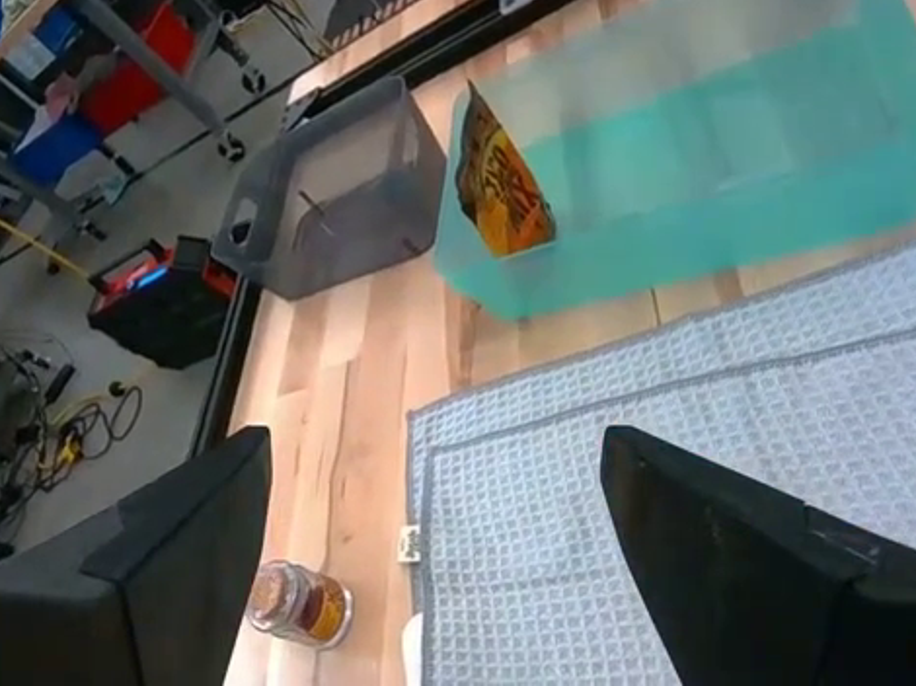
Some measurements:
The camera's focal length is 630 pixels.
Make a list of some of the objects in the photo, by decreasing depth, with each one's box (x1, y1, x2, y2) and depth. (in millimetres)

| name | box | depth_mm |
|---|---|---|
| red plastic bin | [80, 2, 197, 136] | 3027 |
| black red toolbox | [88, 236, 236, 368] | 2078 |
| gray plastic bin | [212, 78, 446, 300] | 615 |
| brown snack bag | [454, 82, 555, 257] | 387 |
| glass spice jar | [246, 561, 353, 649] | 348 |

